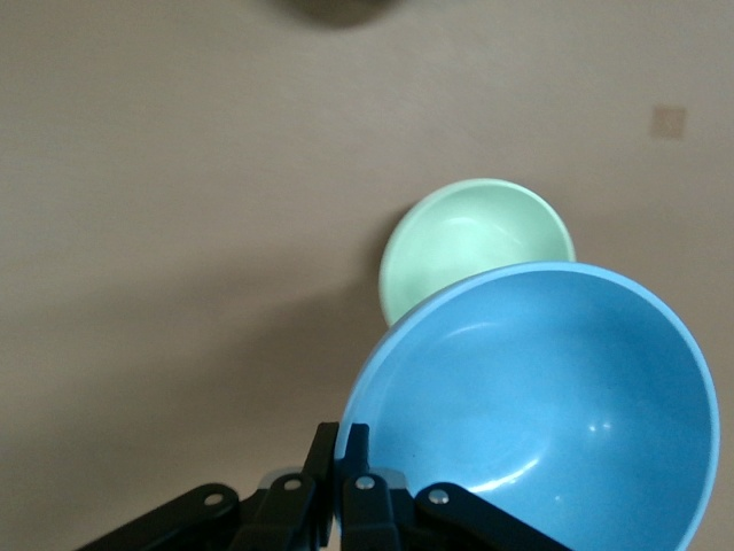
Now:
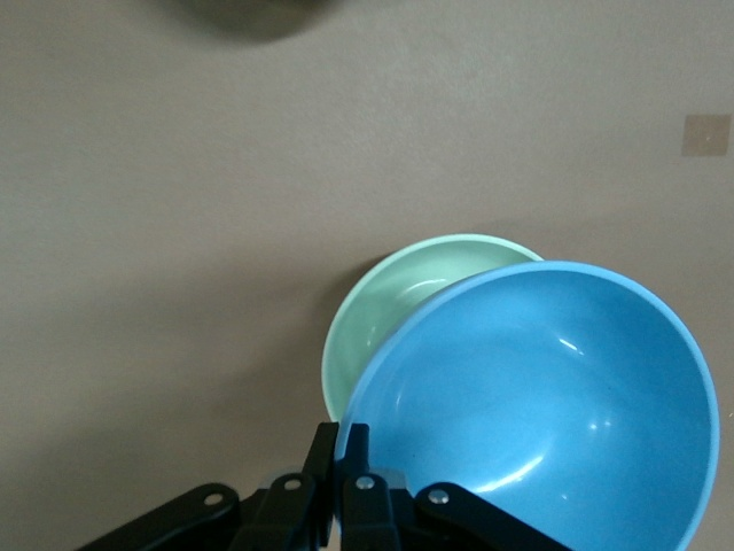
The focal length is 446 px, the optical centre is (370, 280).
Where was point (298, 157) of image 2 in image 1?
[361, 119]
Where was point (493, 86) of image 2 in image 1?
[511, 74]
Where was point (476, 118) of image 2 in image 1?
[497, 98]
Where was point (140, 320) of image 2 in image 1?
[229, 240]
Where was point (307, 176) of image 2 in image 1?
[367, 134]
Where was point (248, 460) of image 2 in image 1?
[302, 359]
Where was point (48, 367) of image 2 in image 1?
[154, 273]
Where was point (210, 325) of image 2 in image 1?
[282, 247]
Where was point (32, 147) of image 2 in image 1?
[159, 97]
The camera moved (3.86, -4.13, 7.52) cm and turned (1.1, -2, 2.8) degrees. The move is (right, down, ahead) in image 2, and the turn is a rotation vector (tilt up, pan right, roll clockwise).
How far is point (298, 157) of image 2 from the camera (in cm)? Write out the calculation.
In image 1: (361, 119)
Lens distortion: small
Corrected for the turn = (361, 119) rotated by (-1.1, 2, -2.8) degrees = (369, 129)
Disparity in x = 369 - 298 = 71 px
Pixels from centre = 369 - 370 = -1 px
Depth = (focal length · move right - pixels from centre · move ahead) / disparity = (446 · 3.86 - (-1) · 7.52) / 71 = (1721.56 - (-7.52)) / 71 = 1729.08 / 71 = 24.4 cm
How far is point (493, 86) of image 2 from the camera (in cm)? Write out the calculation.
In image 1: (511, 74)
Lens distortion: small
Corrected for the turn = (511, 74) rotated by (-1.1, 2, -2.8) degrees = (517, 75)
Disparity in x = 517 - 493 = 24 px
Pixels from centre = 517 - 370 = 147 px
Depth = (focal length · move right - pixels from centre · move ahead) / disparity = (446 · 3.86 - 147 · 7.52) / 24 = (1721.56 - 1105.44) / 24 = 616.12 / 24 = 25.7 cm
